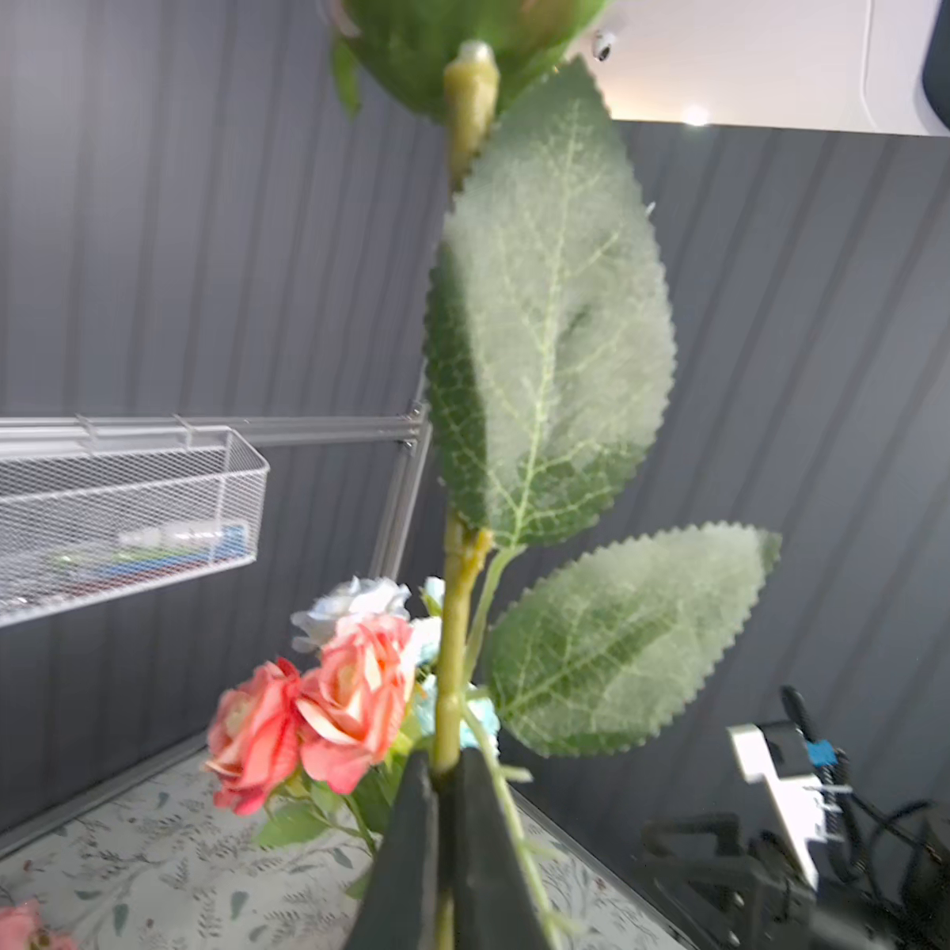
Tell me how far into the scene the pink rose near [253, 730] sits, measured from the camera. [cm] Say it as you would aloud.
Thirty centimetres
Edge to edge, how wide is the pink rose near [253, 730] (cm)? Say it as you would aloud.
Five centimetres
